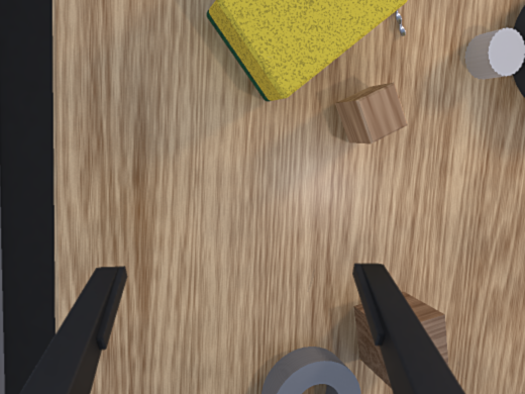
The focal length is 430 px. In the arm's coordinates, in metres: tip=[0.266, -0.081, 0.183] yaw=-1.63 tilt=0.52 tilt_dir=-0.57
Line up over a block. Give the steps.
Block: at (372, 113)
Where the gripper would land: (175, 196)
Gap right in the picture ≈ 0.110 m
Gap up in the picture ≈ 0.047 m
Picture right, in the arm's axes = (cos(yaw), sin(yaw)) = (cos(-1.63), sin(-1.63)) = (-0.059, -0.998)
Picture up, in the arm's axes = (-sin(yaw), cos(yaw)) = (0.998, -0.059)
Move = gap right × picture right + gap up × picture up = 0.110 × (-0.059, -0.998) + 0.047 × (0.998, -0.059) = (0.040, -0.113) m
New position = tip + move = (0.266, -0.081) + (0.040, -0.113) = (0.306, -0.194) m
Length of the move = √(0.040² + (-0.113)²) = 0.120 m
Lined up before the move (within 0.02 m)? 0.120 ≥ 0.02, so no
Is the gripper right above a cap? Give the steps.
Cap: at (495, 54)
Where the gripper would land: (175, 196)
Gap right in the picture ≈ 0.203 m
Gap up in the picture ≈ 0.084 m
Picture right, in the arm's axes = (cos(yaw), sin(yaw)) = (cos(-1.63), sin(-1.63)) = (-0.059, -0.998)
Picture up, in the arm's axes = (-sin(yaw), cos(yaw)) = (0.998, -0.059)
Move = gap right × picture right + gap up × picture up = 0.203 × (-0.059, -0.998) + 0.084 × (0.998, -0.059) = (0.072, -0.208) m
New position = tip + move = (0.266, -0.081) + (0.072, -0.208) = (0.338, -0.289) m
Length of the move = √(0.072² + (-0.208)²) = 0.220 m
Lined up (within 0.02 m)? 0.220 ≥ 0.02, so no
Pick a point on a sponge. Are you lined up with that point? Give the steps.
Sponge: at (308, 3)
Where the gripper would land: (175, 196)
Gap right in the picture ≈ 0.068 m
Gap up in the picture ≈ 0.103 m
Picture right, in the arm's axes = (cos(yaw), sin(yaw)) = (cos(-1.63), sin(-1.63)) = (-0.059, -0.998)
Picture up, in the arm's axes = (-sin(yaw), cos(yaw)) = (0.998, -0.059)
Move = gap right × picture right + gap up × picture up = 0.068 × (-0.059, -0.998) + 0.103 × (0.998, -0.059) = (0.099, -0.074) m
New position = tip + move = (0.266, -0.081) + (0.099, -0.074) = (0.365, -0.155) m
Length of the move = √(0.099² + (-0.074)²) = 0.124 m
Lined up (within 0.02 m)? 0.124 ≥ 0.02, so no
